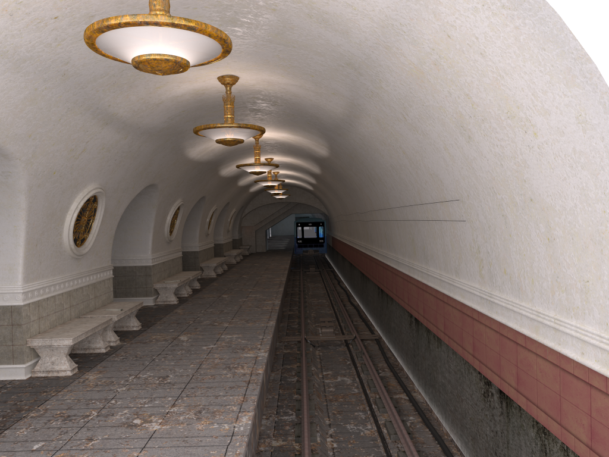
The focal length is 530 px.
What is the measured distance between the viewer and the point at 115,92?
6574 millimetres

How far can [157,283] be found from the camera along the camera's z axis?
13.1 metres

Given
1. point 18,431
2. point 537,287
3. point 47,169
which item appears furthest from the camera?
point 47,169

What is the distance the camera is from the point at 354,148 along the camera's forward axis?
374 inches

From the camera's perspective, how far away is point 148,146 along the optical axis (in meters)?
9.37

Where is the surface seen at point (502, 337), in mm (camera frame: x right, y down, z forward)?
(1902, 1041, 5059)

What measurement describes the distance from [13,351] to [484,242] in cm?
604

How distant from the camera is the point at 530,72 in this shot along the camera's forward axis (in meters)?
3.12

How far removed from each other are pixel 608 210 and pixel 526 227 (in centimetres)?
120

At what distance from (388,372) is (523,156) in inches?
287

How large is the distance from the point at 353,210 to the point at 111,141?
9.95 metres

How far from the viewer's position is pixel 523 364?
460 centimetres

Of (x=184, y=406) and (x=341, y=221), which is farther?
(x=341, y=221)

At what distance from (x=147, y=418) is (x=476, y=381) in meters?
3.71

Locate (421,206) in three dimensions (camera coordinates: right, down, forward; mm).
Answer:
(1676, -318, 7524)

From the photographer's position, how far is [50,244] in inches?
300

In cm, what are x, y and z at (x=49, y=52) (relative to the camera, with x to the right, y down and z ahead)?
(-238, -165, 492)

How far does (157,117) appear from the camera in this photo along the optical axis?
27.3ft

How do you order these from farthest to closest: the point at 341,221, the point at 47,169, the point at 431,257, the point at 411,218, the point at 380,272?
the point at 341,221, the point at 380,272, the point at 411,218, the point at 431,257, the point at 47,169

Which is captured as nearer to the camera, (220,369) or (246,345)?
(220,369)

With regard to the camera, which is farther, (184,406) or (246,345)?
(246,345)

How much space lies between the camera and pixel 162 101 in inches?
305

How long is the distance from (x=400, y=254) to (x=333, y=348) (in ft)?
12.4
